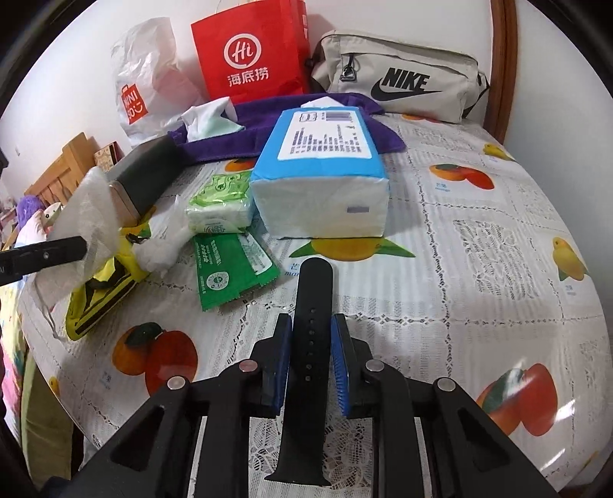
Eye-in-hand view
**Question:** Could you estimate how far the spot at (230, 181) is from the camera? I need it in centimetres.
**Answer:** 19.7 centimetres

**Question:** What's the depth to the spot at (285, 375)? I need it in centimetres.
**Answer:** 8.9 centimetres

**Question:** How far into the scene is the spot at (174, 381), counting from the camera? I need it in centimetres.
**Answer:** 6.3 centimetres

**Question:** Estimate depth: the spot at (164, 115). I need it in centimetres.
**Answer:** 38.7 centimetres

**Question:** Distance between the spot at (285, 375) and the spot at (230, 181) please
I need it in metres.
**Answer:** 0.173 metres

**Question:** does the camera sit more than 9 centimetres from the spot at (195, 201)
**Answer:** yes

